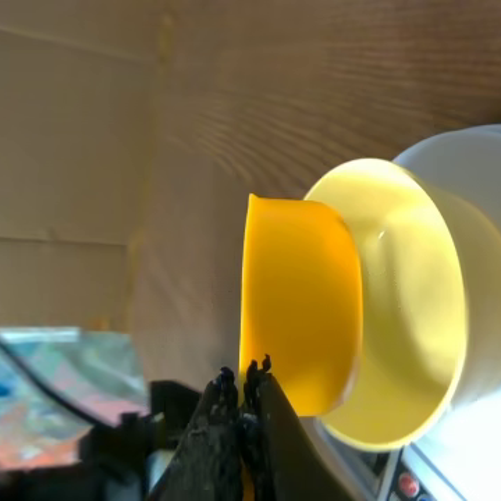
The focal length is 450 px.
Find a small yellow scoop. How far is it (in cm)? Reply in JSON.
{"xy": [302, 279], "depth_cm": 11.3}
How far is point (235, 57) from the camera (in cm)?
54.6
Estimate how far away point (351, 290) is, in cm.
11.5
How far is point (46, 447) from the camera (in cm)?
109.8
